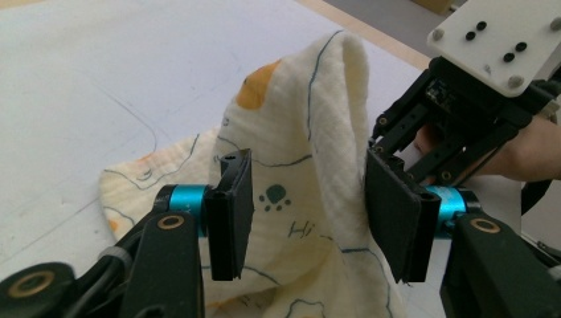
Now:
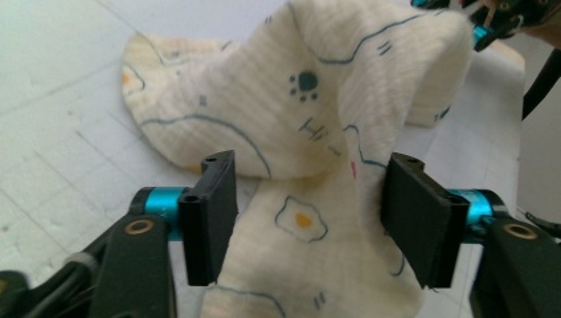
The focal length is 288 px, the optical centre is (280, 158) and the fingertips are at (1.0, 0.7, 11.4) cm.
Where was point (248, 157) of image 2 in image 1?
[253, 280]
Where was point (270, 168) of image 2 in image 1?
[276, 280]
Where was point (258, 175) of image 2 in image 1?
[268, 288]
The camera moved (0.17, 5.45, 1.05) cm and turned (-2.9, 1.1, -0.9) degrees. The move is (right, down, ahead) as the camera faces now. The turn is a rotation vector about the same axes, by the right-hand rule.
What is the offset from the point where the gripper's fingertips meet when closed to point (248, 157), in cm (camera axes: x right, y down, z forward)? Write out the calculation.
Match in image 1: (253, 280)
Lens distortion: small
Corrected for the turn = (253, 280) rotated by (2.9, -1.1, 0.9) degrees = (246, 263)
Shift in y = 263 - 157 = 106 px
Pixels from centre = 263 - 158 = 105 px
Depth = (focal length × move down - pixels from centre × move ahead) / shift = (288 × 5.45 - 105 × 1.05) / 106 = (1569.6 - 110.25) / 106 = 1459.35 / 106 = 13.8 cm
Right of the camera = (x - centre x) × depth / focal length = (248 - 280) × 13.8 / 288 = -1.5 cm
Down from the camera = (y - centre y) × depth / focal length = (157 - 158) × 13.8 / 288 = 0.0 cm
From the fingertips = (right, down, depth) - fingertips = (-1.5, 0.0, 13.8) - (1.0, 0.7, 11.4) = (-2.5, -0.7, 2.4) cm
Between the fingers? no
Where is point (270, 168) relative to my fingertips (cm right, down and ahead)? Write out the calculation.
Match in image 1: (276, 280)
Lens distortion: small
Corrected for the turn = (276, 280) rotated by (2.9, -1.1, 0.9) degrees = (269, 263)
Shift in y = 263 - 168 = 95 px
Pixels from centre = 263 - 158 = 105 px
Depth = (focal length × move down - pixels from centre × move ahead) / shift = (288 × 5.45 - 105 × 1.05) / 95 = (1569.6 - 110.25) / 95 = 1459.35 / 95 = 15.4 cm
Right of the camera = (x - centre x) × depth / focal length = (270 - 280) × 15.4 / 288 = -0.5 cm
Down from the camera = (y - centre y) × depth / focal length = (168 - 158) × 15.4 / 288 = 0.5 cm
From the fingertips = (right, down, depth) - fingertips = (-0.5, 0.5, 15.4) - (1.0, 0.7, 11.4) = (-1.5, -0.2, 4.0) cm
Between the fingers? no
